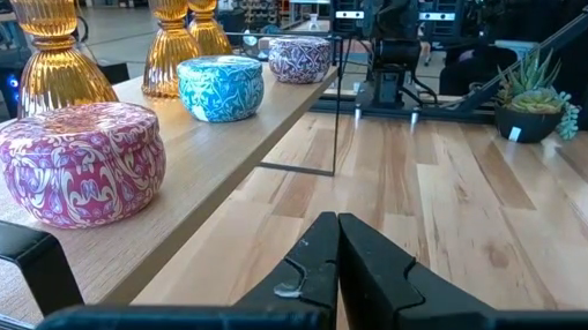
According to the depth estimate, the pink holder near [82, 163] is 5.6 inches from the camera.
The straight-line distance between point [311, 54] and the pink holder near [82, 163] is 10.3 inches.
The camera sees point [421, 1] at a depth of 21.0 inches.
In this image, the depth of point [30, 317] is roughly 4.6 inches.
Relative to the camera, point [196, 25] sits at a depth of 16.3 inches.
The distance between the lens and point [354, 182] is 19.7 inches.
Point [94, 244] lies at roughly 6.0 inches from the camera.
